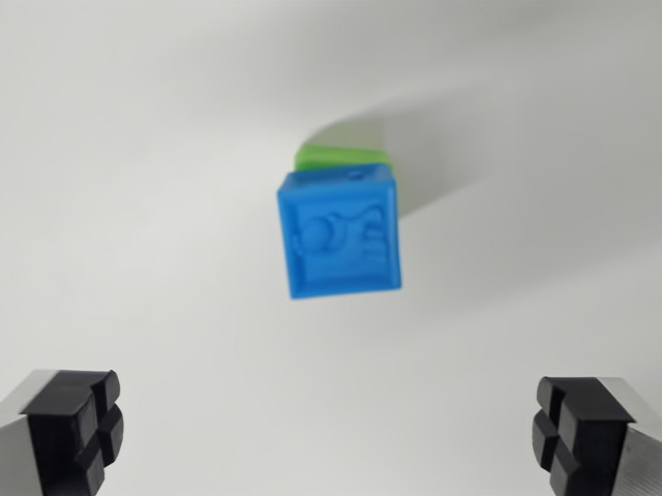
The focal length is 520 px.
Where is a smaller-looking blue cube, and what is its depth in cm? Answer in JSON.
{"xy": [338, 211], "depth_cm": 24.1}
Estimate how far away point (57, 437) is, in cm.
9.7
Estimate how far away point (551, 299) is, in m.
0.359
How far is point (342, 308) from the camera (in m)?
0.363
